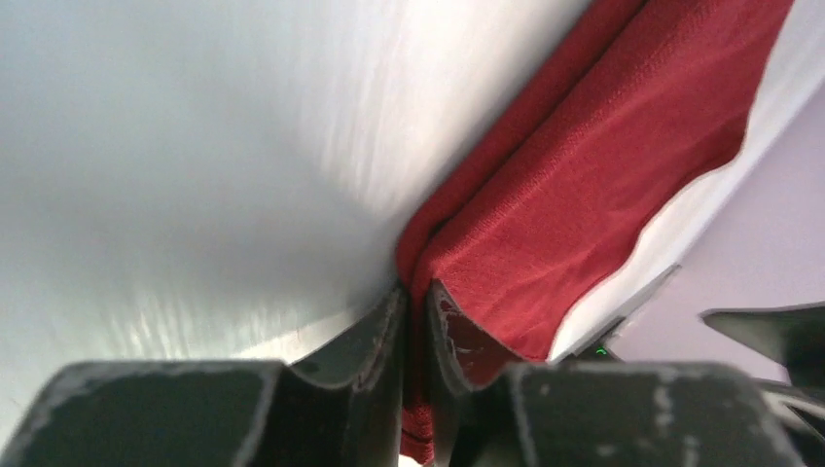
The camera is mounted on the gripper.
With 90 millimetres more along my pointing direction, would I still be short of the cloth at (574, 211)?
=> No.
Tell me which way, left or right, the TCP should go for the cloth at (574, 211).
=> I'm going with right.
